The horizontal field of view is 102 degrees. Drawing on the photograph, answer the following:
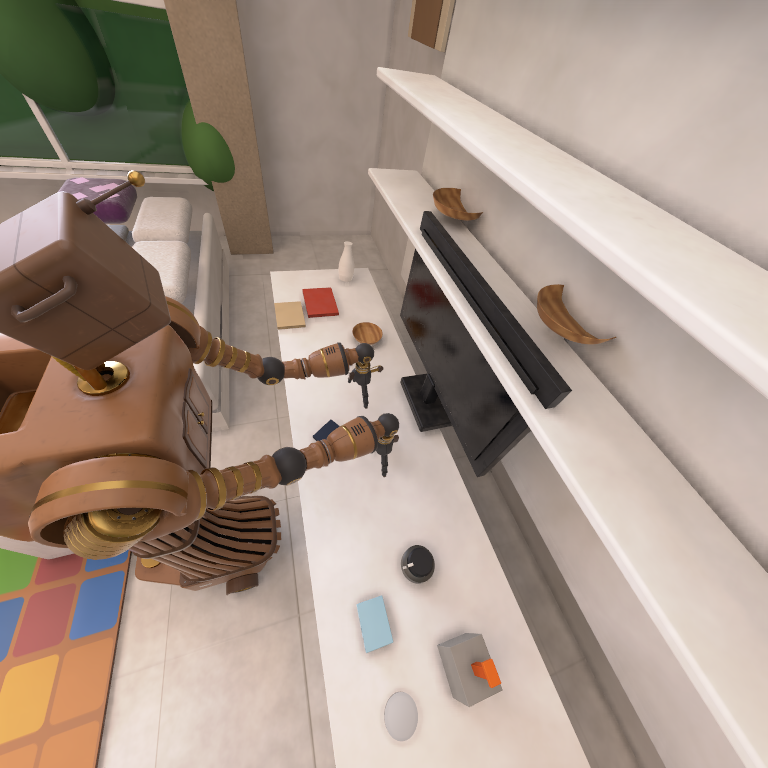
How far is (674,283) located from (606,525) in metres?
0.482

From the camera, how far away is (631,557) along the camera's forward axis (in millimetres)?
613

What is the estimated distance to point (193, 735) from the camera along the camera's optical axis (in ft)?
4.237

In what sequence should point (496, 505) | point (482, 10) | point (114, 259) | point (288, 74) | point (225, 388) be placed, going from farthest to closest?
point (288, 74) > point (225, 388) > point (496, 505) > point (482, 10) > point (114, 259)

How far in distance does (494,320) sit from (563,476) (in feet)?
1.589

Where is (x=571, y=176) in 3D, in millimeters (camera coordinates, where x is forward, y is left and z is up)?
(769, -467, 516)

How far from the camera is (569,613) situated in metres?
1.696

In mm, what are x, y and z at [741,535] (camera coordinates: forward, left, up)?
(685, -794, -336)

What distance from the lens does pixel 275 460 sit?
79.1 centimetres

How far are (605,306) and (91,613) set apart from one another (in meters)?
2.479

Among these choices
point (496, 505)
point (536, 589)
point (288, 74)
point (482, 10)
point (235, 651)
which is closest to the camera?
point (482, 10)

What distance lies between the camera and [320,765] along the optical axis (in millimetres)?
1290

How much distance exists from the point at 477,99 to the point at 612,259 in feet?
3.964

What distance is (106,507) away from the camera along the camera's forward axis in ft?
1.490

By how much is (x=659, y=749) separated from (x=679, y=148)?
1.664 metres

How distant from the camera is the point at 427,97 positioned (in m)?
1.130

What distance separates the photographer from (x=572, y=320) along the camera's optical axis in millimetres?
996

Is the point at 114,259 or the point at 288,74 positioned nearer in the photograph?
the point at 114,259

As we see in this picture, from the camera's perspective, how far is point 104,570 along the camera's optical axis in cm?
156.4

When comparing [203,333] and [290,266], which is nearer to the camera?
[203,333]

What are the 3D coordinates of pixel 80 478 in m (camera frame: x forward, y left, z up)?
(0.462, 0.454, -0.141)

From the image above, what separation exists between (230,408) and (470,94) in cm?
225.1

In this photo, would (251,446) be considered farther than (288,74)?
No
